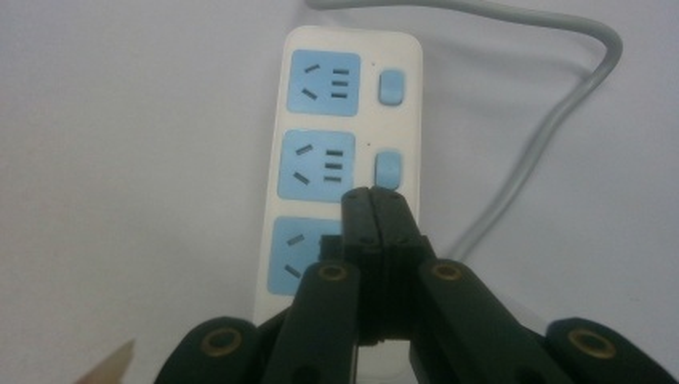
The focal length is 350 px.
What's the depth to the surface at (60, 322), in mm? 174 mm
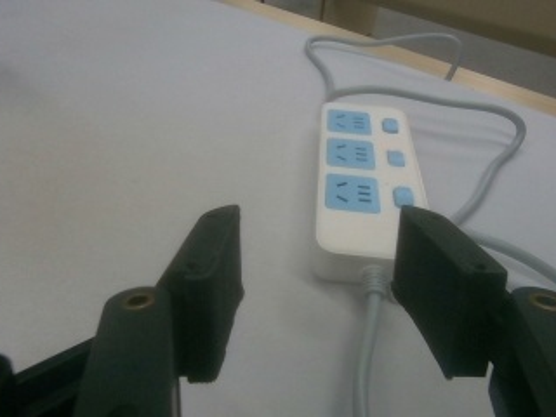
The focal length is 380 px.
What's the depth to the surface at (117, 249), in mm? 237 mm
